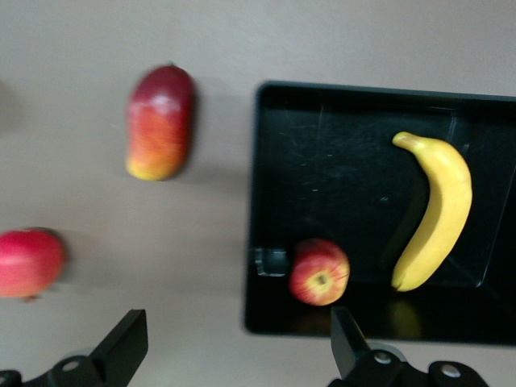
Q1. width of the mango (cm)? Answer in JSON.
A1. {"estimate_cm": 6.2}

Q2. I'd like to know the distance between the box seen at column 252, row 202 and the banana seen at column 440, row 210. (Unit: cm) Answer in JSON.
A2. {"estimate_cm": 21.5}

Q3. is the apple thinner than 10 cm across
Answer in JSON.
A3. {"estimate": true}

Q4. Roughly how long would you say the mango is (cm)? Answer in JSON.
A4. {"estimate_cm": 11.3}

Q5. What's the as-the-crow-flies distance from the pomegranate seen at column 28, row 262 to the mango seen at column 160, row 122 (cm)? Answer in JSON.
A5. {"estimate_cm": 21.4}

